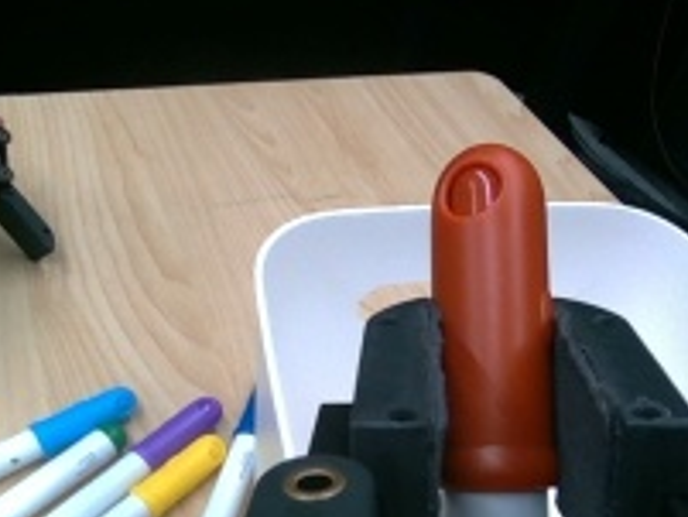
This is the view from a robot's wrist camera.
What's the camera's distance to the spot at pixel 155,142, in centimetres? Approx. 54.7 centimetres
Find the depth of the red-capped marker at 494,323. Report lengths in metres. Approx. 0.095 metres
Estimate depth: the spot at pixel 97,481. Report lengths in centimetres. Approx. 32.8 centimetres
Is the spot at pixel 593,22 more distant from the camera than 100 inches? No
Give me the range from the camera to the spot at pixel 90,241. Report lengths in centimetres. Approx. 46.2 centimetres
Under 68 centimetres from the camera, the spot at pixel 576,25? No
